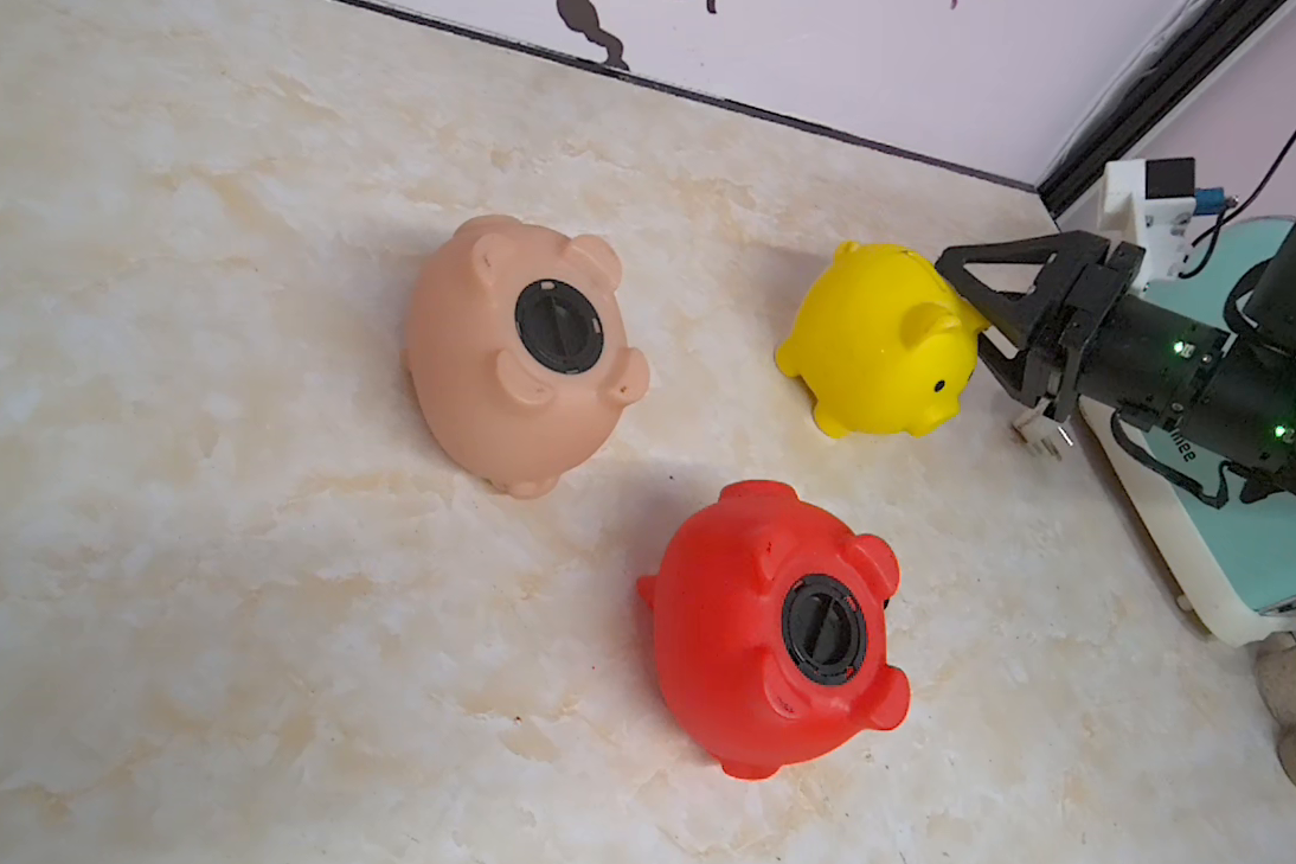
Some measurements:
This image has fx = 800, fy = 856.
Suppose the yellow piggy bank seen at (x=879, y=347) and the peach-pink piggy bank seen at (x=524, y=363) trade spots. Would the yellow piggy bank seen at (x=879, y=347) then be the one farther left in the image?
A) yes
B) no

A) yes

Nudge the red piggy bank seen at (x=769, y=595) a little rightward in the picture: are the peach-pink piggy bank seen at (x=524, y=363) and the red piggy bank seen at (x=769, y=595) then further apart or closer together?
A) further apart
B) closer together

A) further apart

